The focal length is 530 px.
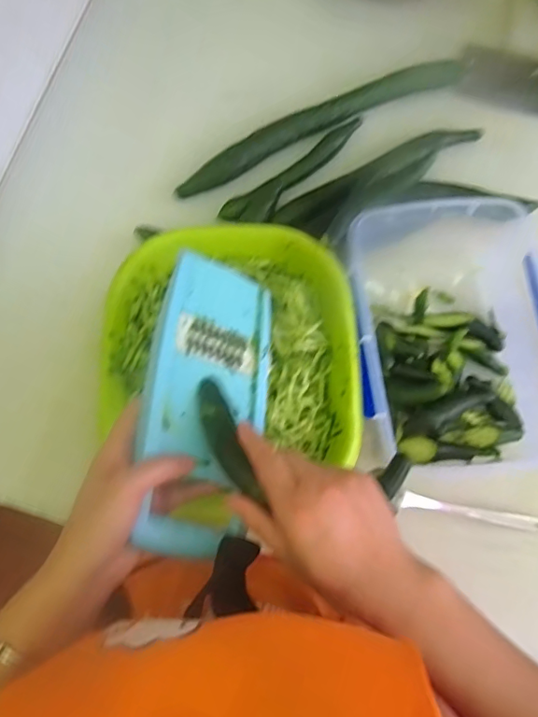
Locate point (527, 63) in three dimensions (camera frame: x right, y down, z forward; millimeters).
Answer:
(367, -420, 758)

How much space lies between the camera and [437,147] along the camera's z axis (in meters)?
0.684

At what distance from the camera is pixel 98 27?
2.655 ft

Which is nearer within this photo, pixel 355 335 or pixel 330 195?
pixel 355 335

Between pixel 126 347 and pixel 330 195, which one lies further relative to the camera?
pixel 330 195

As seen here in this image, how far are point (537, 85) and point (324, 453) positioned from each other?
61.6cm

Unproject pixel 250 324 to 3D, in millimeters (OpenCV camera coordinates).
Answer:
(-18, -33, 521)

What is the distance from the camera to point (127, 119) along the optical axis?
0.856m

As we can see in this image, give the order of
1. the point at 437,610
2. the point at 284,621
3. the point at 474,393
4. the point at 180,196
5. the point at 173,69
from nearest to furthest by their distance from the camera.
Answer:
the point at 284,621 → the point at 437,610 → the point at 474,393 → the point at 180,196 → the point at 173,69

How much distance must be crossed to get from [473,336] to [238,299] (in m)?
0.324

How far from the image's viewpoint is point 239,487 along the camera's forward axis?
17.22 inches

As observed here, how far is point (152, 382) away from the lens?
436 millimetres

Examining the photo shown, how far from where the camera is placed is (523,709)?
0.330 metres

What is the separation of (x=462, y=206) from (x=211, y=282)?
1.049 feet

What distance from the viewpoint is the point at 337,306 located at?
59.2 centimetres

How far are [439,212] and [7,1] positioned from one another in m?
0.574

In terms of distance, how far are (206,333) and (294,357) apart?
4.95 inches

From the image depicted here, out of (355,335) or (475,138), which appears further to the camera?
(475,138)

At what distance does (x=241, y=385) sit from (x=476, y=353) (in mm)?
344

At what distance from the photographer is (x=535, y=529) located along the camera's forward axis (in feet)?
2.124

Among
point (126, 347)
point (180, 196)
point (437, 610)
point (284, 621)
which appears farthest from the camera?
point (180, 196)

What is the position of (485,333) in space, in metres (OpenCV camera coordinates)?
(0.269, -0.031, 0.663)

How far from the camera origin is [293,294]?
0.592 meters
